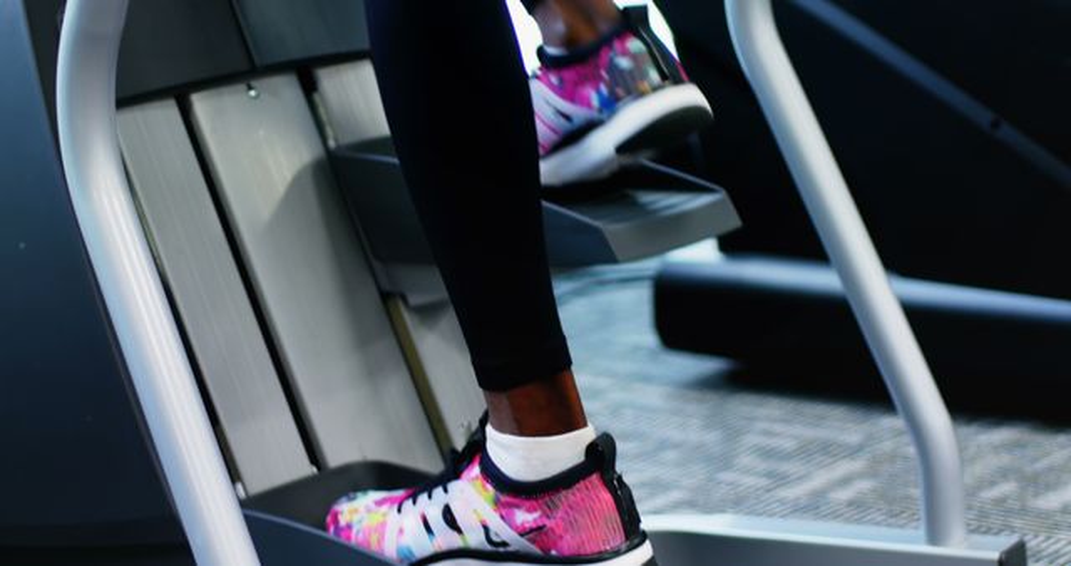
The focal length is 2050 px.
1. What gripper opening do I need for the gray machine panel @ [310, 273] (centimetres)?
11.2 centimetres
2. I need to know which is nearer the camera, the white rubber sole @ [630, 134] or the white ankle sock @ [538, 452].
the white ankle sock
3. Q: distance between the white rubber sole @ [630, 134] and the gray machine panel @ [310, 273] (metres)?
0.408 metres
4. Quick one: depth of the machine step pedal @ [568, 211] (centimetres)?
184.3 centimetres
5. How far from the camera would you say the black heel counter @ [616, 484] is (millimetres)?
1582 millimetres
